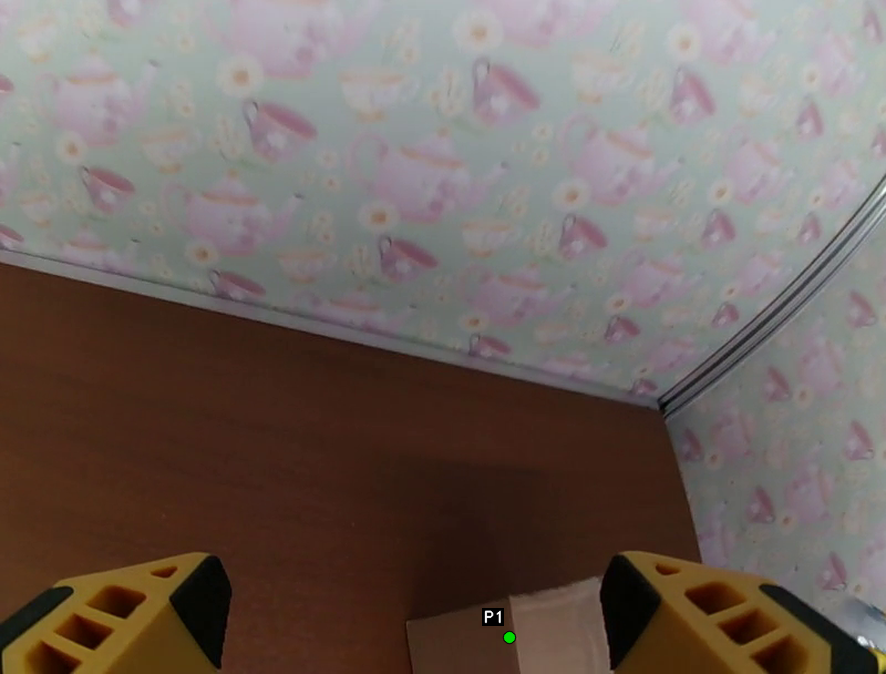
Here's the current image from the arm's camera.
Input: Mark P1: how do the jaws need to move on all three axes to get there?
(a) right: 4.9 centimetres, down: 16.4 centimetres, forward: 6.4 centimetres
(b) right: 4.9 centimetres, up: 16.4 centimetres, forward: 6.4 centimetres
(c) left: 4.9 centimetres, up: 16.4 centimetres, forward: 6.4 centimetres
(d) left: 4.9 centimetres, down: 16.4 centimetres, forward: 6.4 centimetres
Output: (a) right: 4.9 centimetres, down: 16.4 centimetres, forward: 6.4 centimetres
